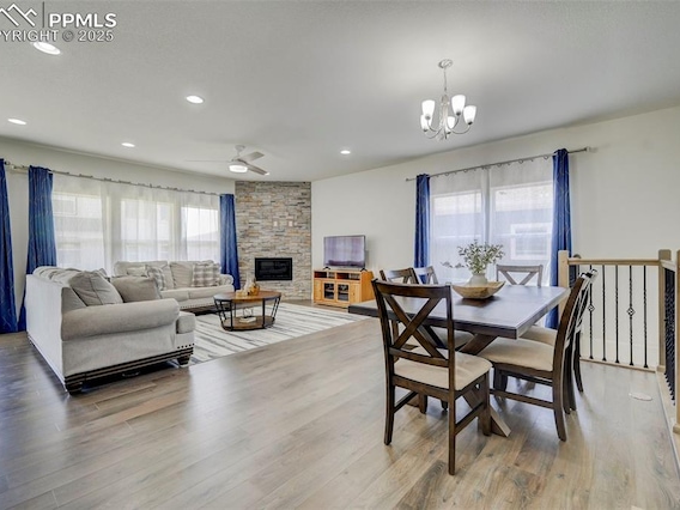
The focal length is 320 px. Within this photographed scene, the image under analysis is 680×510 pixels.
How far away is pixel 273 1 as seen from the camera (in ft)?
6.41

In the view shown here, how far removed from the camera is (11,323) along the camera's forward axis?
4610 millimetres

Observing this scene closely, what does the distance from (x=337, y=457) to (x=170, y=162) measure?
18.5ft

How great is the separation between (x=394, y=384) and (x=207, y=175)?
20.6 feet

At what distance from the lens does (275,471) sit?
1650 mm

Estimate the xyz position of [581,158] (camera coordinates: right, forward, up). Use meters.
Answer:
(2.97, 3.85, 1.19)

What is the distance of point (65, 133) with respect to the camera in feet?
14.1

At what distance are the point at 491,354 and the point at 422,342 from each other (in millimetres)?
618

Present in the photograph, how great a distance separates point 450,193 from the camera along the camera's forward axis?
4952mm

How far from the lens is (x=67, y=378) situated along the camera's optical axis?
2558 mm

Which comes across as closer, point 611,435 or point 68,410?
point 611,435

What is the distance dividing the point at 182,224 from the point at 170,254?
63 cm

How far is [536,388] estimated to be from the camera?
253 centimetres

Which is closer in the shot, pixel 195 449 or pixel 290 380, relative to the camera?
pixel 195 449

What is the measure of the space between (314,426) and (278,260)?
18.1 feet

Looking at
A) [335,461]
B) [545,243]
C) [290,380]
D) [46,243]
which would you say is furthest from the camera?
[46,243]

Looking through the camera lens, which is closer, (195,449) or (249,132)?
(195,449)

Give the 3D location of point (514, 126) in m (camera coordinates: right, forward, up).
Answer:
(2.15, 3.88, 1.58)

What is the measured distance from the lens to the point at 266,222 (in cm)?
731

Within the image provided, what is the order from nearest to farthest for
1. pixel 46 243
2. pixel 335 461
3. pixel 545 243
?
pixel 335 461 < pixel 545 243 < pixel 46 243

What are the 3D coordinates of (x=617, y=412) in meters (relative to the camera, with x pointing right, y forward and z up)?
(1.89, 2.13, -1.07)

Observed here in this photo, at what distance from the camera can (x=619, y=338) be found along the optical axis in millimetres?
3610

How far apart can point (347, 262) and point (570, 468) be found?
5.07 metres
